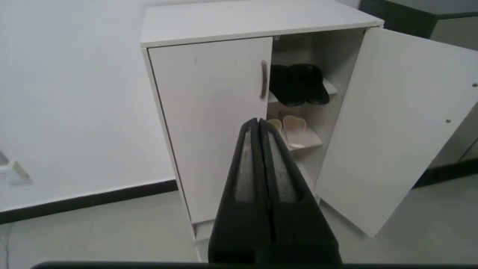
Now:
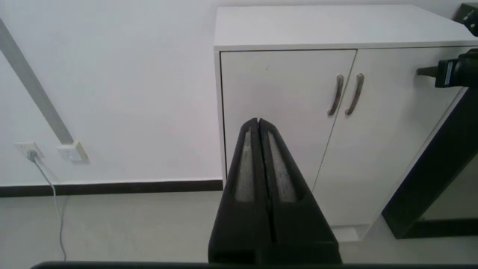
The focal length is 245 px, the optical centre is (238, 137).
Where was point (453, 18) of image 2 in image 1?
[358, 7]
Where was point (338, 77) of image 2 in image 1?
[262, 63]
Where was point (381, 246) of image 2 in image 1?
[333, 216]
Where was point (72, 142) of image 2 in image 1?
[7, 162]
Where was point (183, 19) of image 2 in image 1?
[113, 22]
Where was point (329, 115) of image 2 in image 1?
[261, 98]
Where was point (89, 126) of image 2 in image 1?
[27, 142]
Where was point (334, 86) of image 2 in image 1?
[261, 71]
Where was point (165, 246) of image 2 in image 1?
[129, 254]
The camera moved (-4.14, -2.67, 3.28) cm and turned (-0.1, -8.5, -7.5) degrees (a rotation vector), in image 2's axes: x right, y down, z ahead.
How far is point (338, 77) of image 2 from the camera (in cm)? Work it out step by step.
In image 1: (262, 63)
Lens distortion: small
With the camera's turn undone = (262, 63) rotated by (0.1, 8.5, 7.5) degrees = (309, 67)
Shift in x = 309 - 338 = -29 px
Pixels from centre = 309 - 238 = 71 px
Depth = (focal length · move right - pixels from centre · move ahead) / shift = (245 · (-4.14) - 71 · 3.28) / (-29) = (-1014.3 - 232.88) / (-29) = -1247.18 / (-29) = 43.0 cm
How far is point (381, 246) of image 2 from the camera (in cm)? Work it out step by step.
In image 1: (333, 216)
Lens distortion: small
With the camera's turn undone = (333, 216) rotated by (0.1, 8.5, 7.5) degrees = (365, 236)
Shift in x = 365 - 381 = -16 px
Pixels from centre = 365 - 238 = 127 px
Depth = (focal length · move right - pixels from centre · move ahead) / shift = (245 · (-4.14) - 127 · 3.28) / (-16) = (-1014.3 - 416.56) / (-16) = -1430.86 / (-16) = 89.4 cm
